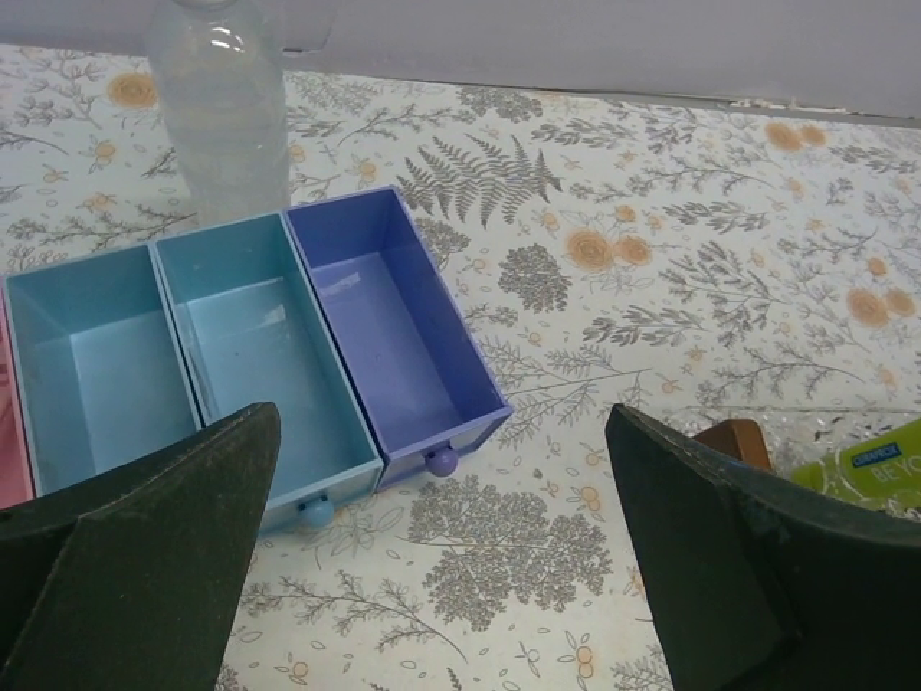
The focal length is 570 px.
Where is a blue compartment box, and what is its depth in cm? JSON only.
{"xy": [433, 402], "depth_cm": 37.6}
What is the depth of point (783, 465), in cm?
40.8
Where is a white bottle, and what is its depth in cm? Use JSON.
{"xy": [212, 49], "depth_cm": 25.5}
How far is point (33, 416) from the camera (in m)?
0.271
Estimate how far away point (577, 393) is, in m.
0.405
